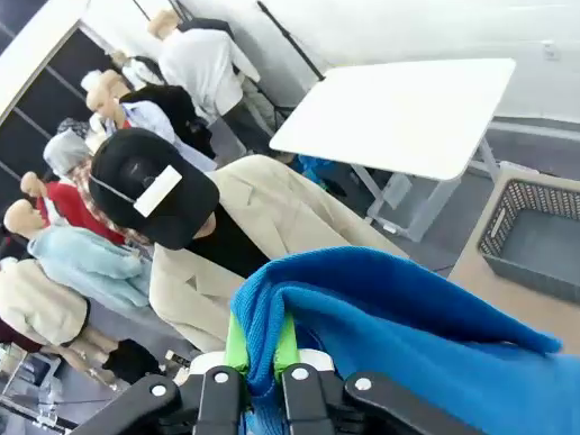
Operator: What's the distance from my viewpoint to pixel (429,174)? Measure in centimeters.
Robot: Roughly 124.9 cm from the viewpoint.
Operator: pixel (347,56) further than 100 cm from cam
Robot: Yep.
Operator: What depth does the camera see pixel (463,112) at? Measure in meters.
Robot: That's 1.299 m.
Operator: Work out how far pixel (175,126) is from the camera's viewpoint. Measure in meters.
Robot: 2.530 m or so.
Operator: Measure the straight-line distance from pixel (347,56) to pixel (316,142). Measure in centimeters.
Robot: It comes to 112.5 cm.
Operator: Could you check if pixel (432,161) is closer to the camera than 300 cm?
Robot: Yep.
